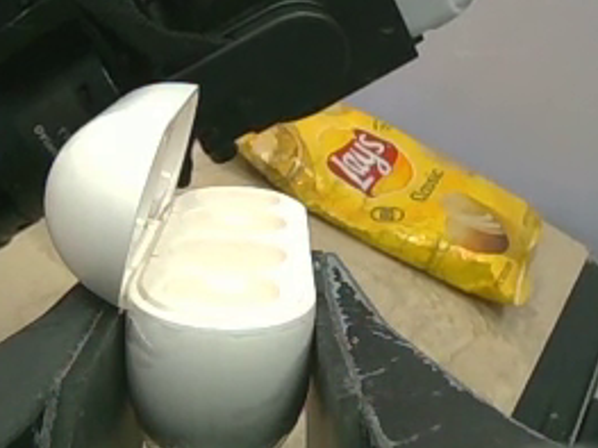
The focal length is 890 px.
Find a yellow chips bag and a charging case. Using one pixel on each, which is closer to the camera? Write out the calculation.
Yellow chips bag: pixel (360, 173), depth ≈ 67.7 cm
Charging case: pixel (208, 264), depth ≈ 11.6 cm
Depths: 11.6 < 67.7
Closer: charging case
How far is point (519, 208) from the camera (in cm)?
70.9
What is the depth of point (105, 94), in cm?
26.6
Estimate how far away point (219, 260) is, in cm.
11.7
